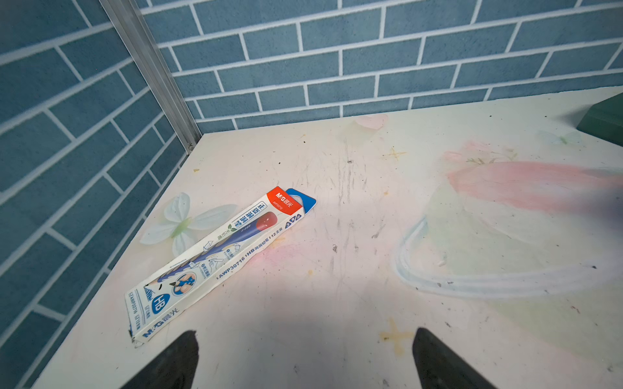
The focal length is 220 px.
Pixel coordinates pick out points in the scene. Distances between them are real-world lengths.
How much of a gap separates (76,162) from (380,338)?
15.06 inches

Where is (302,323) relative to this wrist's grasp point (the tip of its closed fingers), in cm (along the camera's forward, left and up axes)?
(8.4, 0.2, -4.0)

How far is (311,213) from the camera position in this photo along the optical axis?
0.255m

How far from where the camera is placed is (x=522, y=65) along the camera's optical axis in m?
0.344

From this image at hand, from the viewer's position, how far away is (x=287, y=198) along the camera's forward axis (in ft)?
0.865

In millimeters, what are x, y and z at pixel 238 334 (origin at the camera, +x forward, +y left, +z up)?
(179, 55, -100)

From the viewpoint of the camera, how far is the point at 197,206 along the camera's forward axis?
303mm

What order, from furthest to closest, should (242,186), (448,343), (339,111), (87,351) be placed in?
(339,111) > (242,186) > (87,351) > (448,343)

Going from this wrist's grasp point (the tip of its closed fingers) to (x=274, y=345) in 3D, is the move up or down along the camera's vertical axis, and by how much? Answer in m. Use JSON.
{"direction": "down", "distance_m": 0.052}

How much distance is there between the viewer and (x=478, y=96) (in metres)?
0.378

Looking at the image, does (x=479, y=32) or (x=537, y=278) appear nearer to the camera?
(x=537, y=278)

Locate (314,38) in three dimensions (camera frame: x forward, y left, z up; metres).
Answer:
(0.345, -0.014, 0.246)

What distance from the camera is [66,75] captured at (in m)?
0.263

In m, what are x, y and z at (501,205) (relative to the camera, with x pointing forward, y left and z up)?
(0.223, -0.201, -0.001)

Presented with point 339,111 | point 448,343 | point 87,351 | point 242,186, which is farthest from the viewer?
point 339,111

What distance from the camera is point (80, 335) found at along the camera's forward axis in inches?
8.03

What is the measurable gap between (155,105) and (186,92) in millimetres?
61

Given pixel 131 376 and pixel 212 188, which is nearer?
pixel 131 376

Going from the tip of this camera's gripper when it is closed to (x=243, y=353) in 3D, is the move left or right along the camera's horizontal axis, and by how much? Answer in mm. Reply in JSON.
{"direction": "left", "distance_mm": 48}

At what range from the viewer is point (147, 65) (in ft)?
1.190

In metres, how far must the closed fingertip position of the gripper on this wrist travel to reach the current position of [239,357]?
0.108

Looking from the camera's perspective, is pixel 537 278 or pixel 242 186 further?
pixel 242 186

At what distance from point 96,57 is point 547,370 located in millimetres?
549

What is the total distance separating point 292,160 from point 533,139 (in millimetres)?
321

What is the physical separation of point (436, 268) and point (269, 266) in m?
0.153

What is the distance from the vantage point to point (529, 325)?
154 millimetres

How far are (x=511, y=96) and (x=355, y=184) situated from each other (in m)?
0.340
